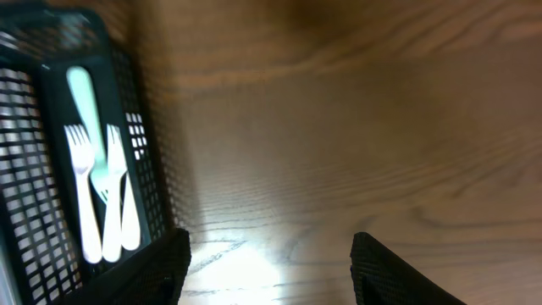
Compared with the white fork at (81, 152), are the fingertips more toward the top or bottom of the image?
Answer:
The fingertips are nearer the bottom of the image than the white fork at (81, 152).
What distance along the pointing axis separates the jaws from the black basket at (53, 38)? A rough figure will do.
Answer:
Looking down the gripper's axis, the fingertips are behind the black basket at (53, 38) by 20 cm.
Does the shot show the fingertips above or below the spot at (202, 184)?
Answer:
The fingertips appear below the spot at (202, 184) in the shot.
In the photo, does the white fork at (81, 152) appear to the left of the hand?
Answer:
Yes.
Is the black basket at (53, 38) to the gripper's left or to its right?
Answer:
In this image, the black basket at (53, 38) sits on the gripper's left.
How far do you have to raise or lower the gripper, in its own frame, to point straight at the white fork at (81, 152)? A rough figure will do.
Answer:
The up/down move of the end effector in its own frame that lines it up with the white fork at (81, 152) is 5 cm down.
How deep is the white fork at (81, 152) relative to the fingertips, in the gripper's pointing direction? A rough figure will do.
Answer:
The axial distance from the jaws to the white fork at (81, 152) is 20 cm.
